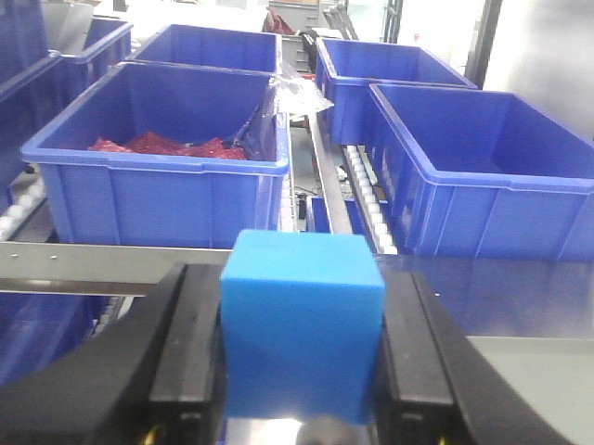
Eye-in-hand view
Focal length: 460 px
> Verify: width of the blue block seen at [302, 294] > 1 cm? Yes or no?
yes
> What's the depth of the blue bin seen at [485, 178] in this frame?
64.5 cm
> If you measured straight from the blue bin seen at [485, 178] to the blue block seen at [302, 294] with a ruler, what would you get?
61.8 cm
